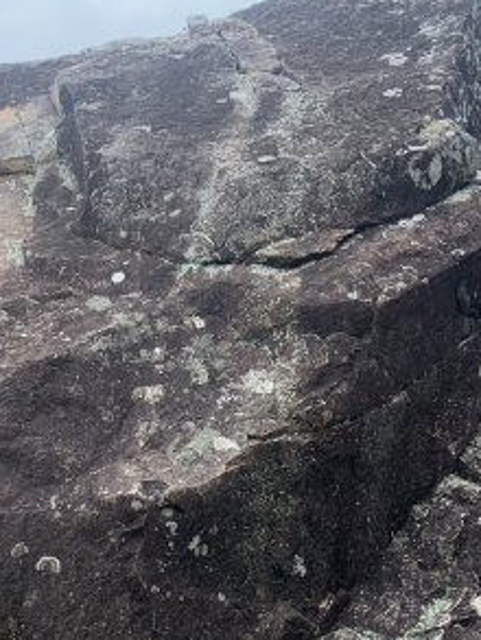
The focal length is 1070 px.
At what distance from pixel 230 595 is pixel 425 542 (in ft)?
3.82

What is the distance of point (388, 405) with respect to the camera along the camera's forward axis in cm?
611

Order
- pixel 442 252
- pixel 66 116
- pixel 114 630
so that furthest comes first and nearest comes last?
pixel 66 116 → pixel 442 252 → pixel 114 630

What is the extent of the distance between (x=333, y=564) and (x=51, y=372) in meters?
1.96

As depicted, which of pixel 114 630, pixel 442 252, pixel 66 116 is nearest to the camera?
pixel 114 630

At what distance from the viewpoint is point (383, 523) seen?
595 centimetres

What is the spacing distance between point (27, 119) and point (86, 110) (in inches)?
44.7

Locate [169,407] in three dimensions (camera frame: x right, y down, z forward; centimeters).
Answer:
(-40, 49, 607)

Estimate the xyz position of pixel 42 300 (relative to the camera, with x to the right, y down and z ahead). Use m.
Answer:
(-1.25, -0.13, 6.76)

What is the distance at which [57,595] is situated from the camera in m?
5.45

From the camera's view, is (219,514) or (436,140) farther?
(436,140)

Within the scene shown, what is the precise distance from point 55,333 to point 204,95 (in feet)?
8.56

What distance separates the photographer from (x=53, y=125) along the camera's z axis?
8.77 m

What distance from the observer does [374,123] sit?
7381 millimetres

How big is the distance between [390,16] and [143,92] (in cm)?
219

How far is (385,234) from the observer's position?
676 cm

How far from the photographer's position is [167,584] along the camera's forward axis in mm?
5463

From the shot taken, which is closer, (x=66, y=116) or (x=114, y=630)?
(x=114, y=630)

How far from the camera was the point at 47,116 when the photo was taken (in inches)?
355

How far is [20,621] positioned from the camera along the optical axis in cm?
541

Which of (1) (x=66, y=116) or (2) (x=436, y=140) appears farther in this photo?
(1) (x=66, y=116)

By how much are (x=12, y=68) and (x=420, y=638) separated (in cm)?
721

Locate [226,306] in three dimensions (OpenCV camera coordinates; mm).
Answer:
(-87, -76, 6466)
